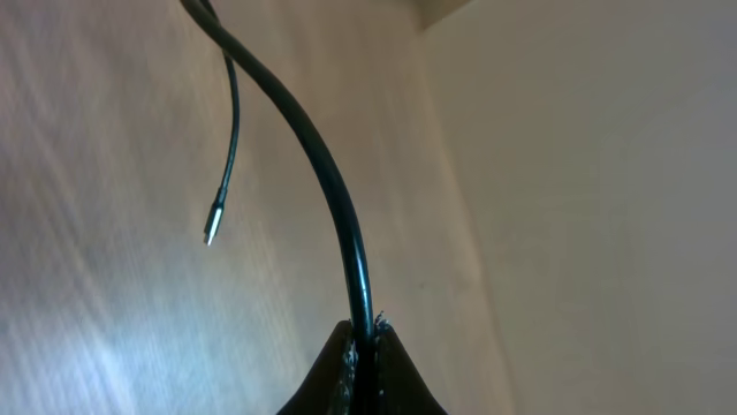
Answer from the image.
(1) Is pixel (113, 161) located more distant from the camera compared to pixel (495, 355)? Yes or no?
Solution: no
(2) Let me know the depth of pixel (153, 148). Answer in a sentence.
Solution: Pixel (153, 148) appears at a camera distance of 36.8cm.
(3) Work out how far pixel (469, 261) is from the camera's viewpoint. Answer in a sentence.
Solution: The estimated depth of pixel (469, 261) from the camera is 66.2cm.
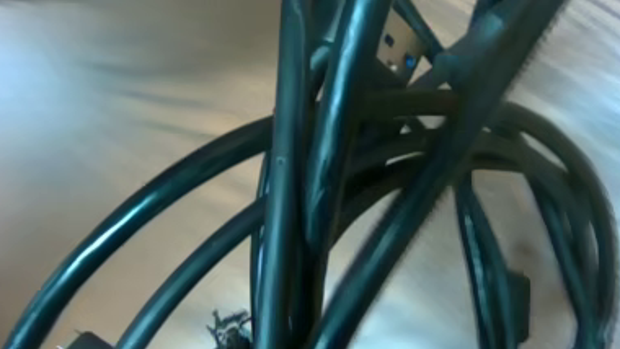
(4) Is pixel (30, 220) located more distant from the camera compared to pixel (504, 224)? Yes or no?
Solution: yes
(5) Let me know the depth of pixel (578, 25). Answer in a sentence.
Solution: Pixel (578, 25) appears at a camera distance of 17.4cm.
(6) Work out how far pixel (206, 43) is from the camera's viewpoint. Answer in a sentence.
Solution: The estimated depth of pixel (206, 43) from the camera is 23.5cm.
